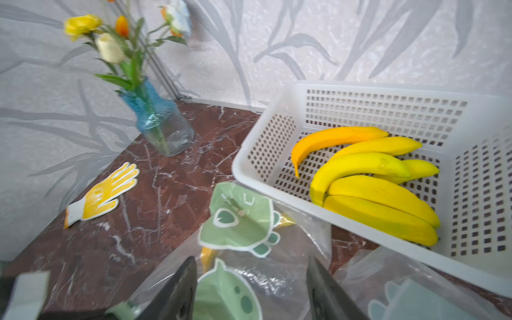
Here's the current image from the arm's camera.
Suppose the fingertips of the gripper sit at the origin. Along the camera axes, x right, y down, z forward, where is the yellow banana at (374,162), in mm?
[202, -49, 199]

